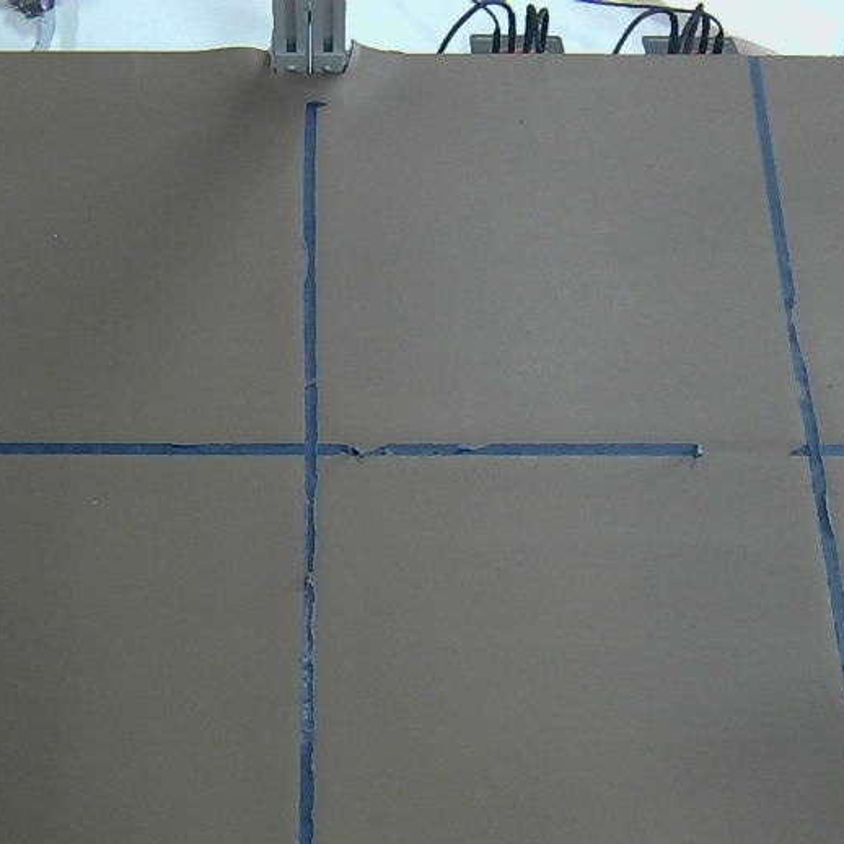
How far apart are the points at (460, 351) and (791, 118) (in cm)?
39.2
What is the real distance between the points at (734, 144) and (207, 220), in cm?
47.3
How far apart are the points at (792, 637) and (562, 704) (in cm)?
18.5
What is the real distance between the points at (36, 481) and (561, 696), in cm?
43.6
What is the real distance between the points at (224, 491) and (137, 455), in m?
0.08
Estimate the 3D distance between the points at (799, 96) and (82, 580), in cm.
77.2
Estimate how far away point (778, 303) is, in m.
0.94
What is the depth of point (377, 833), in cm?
79.2
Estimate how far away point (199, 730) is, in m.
0.82
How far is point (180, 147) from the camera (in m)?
1.00
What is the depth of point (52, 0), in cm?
118.7
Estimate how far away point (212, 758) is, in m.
0.81
